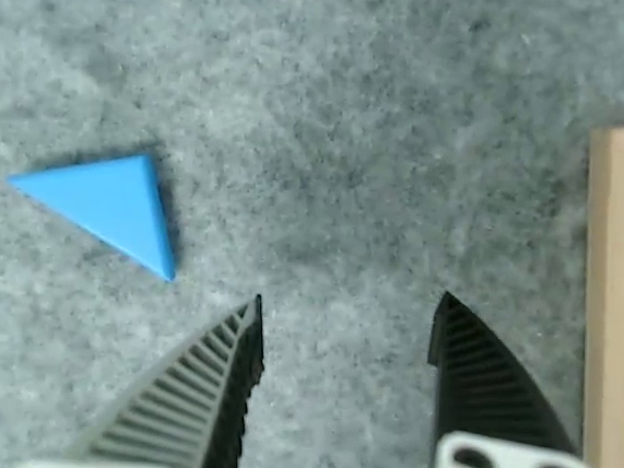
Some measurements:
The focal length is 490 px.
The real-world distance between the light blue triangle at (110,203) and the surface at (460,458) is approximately 10 cm.
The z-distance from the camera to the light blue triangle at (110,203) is 13 cm.
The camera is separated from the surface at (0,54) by 12 cm.
